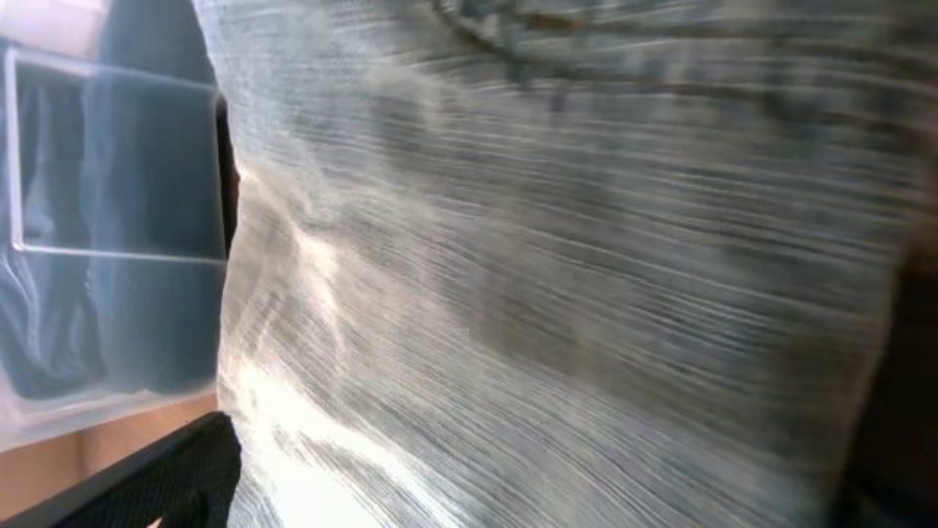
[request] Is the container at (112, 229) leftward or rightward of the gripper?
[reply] left
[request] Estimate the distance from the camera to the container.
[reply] 23.1 cm
